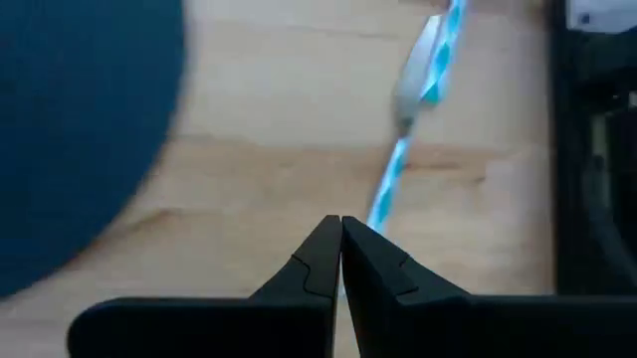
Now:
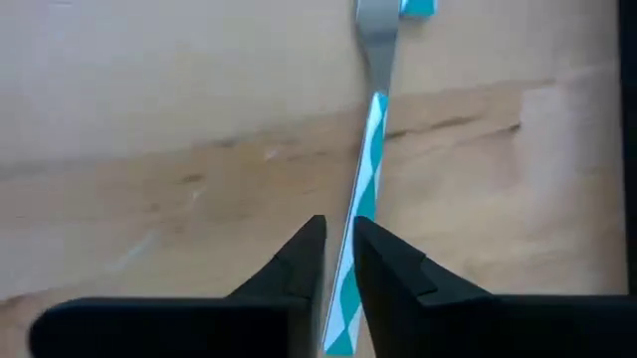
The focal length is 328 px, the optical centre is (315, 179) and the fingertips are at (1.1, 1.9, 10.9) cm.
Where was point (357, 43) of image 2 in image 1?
[393, 110]
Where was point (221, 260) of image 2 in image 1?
[289, 218]
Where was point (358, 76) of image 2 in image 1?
[391, 128]
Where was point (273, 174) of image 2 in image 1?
[332, 174]
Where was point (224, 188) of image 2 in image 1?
[302, 175]
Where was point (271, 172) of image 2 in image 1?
[331, 172]
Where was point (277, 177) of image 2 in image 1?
[333, 176]
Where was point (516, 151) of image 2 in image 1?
[481, 193]
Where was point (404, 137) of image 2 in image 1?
[415, 169]
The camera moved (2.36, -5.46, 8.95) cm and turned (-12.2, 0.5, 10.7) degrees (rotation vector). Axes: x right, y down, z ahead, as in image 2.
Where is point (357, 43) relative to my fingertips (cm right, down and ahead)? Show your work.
In image 1: (393, 110)
Lens distortion: small
Corrected for the turn = (393, 110) rotated by (12.2, -0.5, -10.7) degrees = (374, 18)
Disparity in y = 18 − 43 = -25 px
Pixels from centre = 18 − 179 = -161 px
Depth = (focal length × move down − pixels from centre × move ahead) / disparity = (328 × (-5.46) − (-161) × 8.95) / (-25) = (-1790.88 − (-1440.95)) / (-25) = -349.93 / (-25) = 14.0 cm
Right of the camera = (x − centre x) × depth / focal length = (357 − 315) × 14.0 / 328 = 1.8 cm
Down from the camera = (y − centre y) × depth / focal length = (43 − 179) × 14.0 / 328 = -5.8 cm
From the fingertips = (right, down, depth) − fingertips = (1.8, -5.8, 14.0) − (1.1, 1.9, 10.9) = (0.7, -7.7, 3.1) cm
Is that point where the fingertips would close? no
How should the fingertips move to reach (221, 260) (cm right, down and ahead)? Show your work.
In image 1: (289, 218)
Lens distortion: small
Corrected for the turn = (289, 218) rotated by (12.2, -0.5, -10.7) degrees = (287, 153)
Disparity in y = 153 − 260 = -107 px
Pixels from centre = 153 − 179 = -26 px
Depth = (focal length × move down − pixels from centre × move ahead) / disparity = (328 × (-5.46) − (-26) × 8.95) / (-107) = (-1790.88 − (-232.7)) / (-107) = -1558.18 / (-107) = 14.6 cm
Right of the camera = (x − centre x) × depth / focal length = (221 − 315) × 14.6 / 328 = -4.2 cm
Down from the camera = (y − centre y) × depth / focal length = (260 − 179) × 14.6 / 328 = 3.6 cm
From the fingertips = (right, down, depth) − fingertips = (-4.2, 3.6, 14.6) − (1.1, 1.9, 10.9) = (-5.3, 1.7, 3.7) cm
Is that point where the fingertips would close? no
